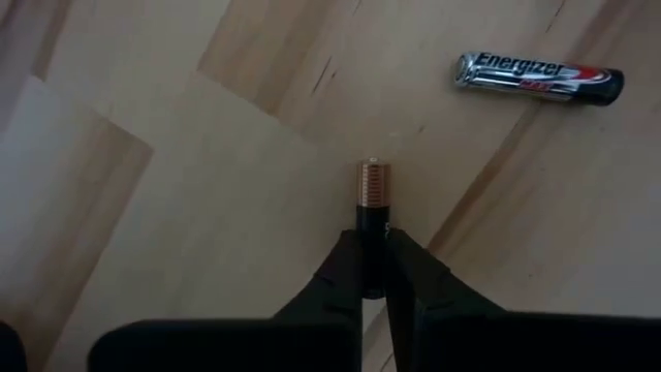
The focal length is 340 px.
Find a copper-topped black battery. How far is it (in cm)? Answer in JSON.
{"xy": [373, 208], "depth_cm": 10.1}
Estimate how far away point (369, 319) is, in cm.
11.5
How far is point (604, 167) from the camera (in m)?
0.100
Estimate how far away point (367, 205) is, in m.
0.101
